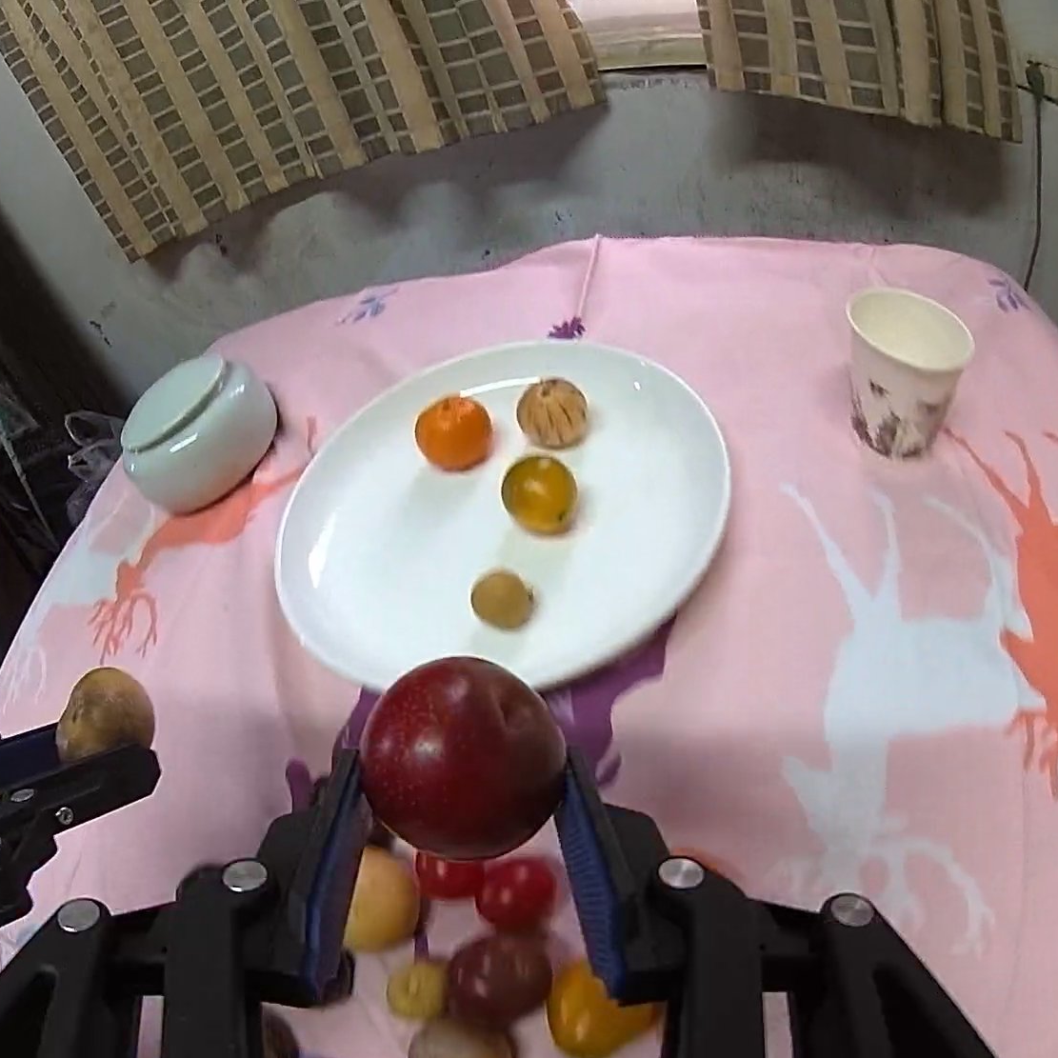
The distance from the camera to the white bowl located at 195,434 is 39.1 cm.
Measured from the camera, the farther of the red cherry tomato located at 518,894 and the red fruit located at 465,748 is the red cherry tomato.
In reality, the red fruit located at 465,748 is 3.9 cm wide.
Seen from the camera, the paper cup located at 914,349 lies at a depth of 21.8 cm.
